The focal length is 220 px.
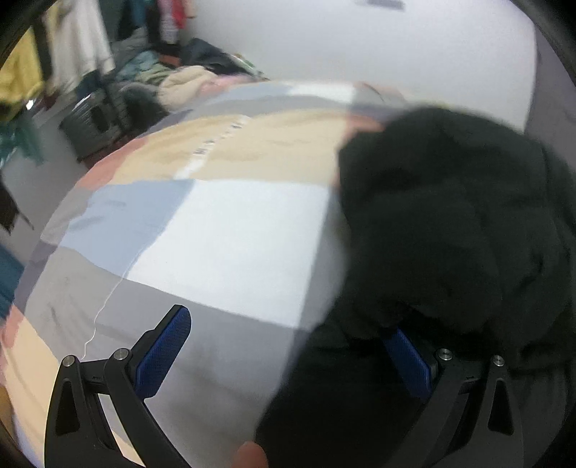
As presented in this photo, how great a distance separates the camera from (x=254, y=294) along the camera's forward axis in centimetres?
17.9

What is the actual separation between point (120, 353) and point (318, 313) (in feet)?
0.452

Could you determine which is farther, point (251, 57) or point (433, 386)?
point (251, 57)

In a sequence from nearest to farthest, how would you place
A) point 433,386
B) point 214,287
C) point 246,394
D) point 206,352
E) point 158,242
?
point 433,386 → point 246,394 → point 206,352 → point 214,287 → point 158,242

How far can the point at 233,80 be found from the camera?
119.6cm

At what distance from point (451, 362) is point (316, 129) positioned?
394 millimetres

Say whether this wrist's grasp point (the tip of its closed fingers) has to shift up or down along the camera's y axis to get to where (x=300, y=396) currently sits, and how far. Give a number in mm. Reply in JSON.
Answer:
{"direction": "down", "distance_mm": 67}

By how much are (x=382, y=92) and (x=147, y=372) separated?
0.808m

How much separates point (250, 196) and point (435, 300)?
223 millimetres

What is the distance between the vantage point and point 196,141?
38.6cm

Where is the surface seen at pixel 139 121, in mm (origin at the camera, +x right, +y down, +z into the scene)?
(-1023, -846, 1160)

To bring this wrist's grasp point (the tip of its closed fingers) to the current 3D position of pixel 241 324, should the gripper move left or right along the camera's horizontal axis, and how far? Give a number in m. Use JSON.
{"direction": "left", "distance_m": 0.032}

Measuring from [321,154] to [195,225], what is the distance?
0.202 meters

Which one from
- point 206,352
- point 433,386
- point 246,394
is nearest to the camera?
point 433,386

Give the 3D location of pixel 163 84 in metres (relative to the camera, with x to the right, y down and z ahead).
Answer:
(-0.845, -1.110, 1.102)

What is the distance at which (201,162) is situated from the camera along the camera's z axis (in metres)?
0.325

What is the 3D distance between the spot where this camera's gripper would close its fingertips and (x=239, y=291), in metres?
0.064

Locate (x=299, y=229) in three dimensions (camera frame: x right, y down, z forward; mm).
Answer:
(16, -12, 219)

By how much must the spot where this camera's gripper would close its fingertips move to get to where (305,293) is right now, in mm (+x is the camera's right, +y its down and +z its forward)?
(18, 8, 44)

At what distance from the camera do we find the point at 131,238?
23.9 cm

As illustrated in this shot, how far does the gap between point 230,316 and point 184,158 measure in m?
0.305

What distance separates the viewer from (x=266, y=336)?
6.08 inches

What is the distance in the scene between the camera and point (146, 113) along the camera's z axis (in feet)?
3.755

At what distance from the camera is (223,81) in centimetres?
116.3

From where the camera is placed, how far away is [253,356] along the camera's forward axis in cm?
14.4

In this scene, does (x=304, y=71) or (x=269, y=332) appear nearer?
(x=269, y=332)

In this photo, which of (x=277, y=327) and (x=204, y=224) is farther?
(x=204, y=224)
